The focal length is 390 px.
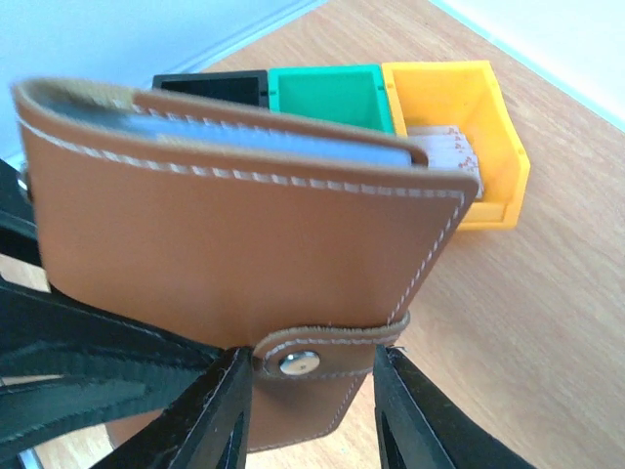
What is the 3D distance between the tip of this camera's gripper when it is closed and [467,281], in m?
0.334

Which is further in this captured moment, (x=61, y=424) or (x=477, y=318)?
(x=477, y=318)

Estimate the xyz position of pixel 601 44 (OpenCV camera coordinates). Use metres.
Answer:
(0.354, -0.227, 0.462)

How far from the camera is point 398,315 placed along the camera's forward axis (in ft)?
0.308

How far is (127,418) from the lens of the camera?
99 millimetres

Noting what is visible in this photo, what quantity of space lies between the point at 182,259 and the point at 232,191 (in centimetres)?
1.8

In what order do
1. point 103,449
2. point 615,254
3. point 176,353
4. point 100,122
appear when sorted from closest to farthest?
point 100,122, point 176,353, point 103,449, point 615,254

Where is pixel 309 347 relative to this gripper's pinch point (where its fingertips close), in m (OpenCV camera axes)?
(-0.001, -0.006, -0.005)

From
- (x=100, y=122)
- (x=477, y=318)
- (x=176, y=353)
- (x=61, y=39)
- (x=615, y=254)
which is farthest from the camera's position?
(x=61, y=39)

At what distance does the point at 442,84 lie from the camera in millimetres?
421

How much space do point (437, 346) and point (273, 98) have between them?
0.290 meters

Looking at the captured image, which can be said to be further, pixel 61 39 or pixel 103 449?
pixel 61 39

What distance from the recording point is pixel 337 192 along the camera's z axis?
6.6 centimetres

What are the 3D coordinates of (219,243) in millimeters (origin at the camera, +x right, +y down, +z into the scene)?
(-16, 2, 69)

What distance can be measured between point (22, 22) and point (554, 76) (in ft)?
2.150

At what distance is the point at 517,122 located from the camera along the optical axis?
476 mm

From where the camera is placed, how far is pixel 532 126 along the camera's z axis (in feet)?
1.554

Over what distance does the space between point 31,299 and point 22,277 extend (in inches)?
15.78

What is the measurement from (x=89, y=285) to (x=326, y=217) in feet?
0.154

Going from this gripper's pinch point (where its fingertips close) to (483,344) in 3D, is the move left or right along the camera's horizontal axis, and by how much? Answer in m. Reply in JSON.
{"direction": "right", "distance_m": 0.165}

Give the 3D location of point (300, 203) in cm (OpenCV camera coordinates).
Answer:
(-0.2, -0.5, 6.6)

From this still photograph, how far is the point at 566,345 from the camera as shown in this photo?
0.361 m

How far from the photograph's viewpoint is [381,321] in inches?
3.70

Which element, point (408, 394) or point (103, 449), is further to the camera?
point (103, 449)

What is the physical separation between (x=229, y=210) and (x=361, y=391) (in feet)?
1.062

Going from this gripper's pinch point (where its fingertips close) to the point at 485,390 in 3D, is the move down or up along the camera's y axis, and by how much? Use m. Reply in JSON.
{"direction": "down", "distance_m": 0.110}

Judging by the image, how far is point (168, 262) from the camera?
7.1 centimetres
